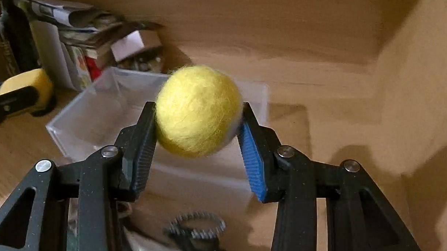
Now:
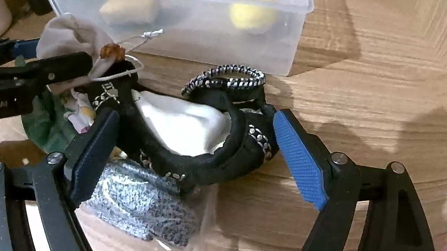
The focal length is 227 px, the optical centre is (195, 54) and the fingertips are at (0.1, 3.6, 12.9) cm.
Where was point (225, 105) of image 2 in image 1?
[188, 248]
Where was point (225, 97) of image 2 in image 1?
[189, 243]
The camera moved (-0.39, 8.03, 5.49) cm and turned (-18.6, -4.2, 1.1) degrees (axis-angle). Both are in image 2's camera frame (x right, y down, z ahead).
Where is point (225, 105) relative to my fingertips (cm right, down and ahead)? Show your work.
Same point in image 1: (188, 248)
Lens distortion: too large to triangulate
Estimated depth ≈ 13.4 cm
Right of the camera = (x - centre x) * depth / focal length = (225 - 195) * 13.4 / 227 = 1.8 cm
Down from the camera = (y - centre y) * depth / focal length = (105 - 54) * 13.4 / 227 = 3.0 cm
From the fingertips = (right, down, depth) - fingertips = (1.8, 3.0, 13.4) - (0.1, 3.6, 12.9) = (1.7, -0.6, 0.5) cm
If I closed now, would that point be between the fingertips? maybe
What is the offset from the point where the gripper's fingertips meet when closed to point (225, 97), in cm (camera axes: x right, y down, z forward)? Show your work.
Same point in image 1: (189, 243)
Lens distortion: too large to triangulate
Estimated depth ≈ 13.9 cm
Right of the camera = (x - centre x) * depth / focal length = (225 - 195) * 13.9 / 227 = 1.8 cm
Down from the camera = (y - centre y) * depth / focal length = (97 - 54) * 13.9 / 227 = 2.6 cm
From the fingertips = (right, down, depth) - fingertips = (1.8, 2.6, 13.9) - (0.1, 3.6, 12.9) = (1.7, -1.0, 1.0) cm
If I closed now, would that point be between the fingertips? maybe
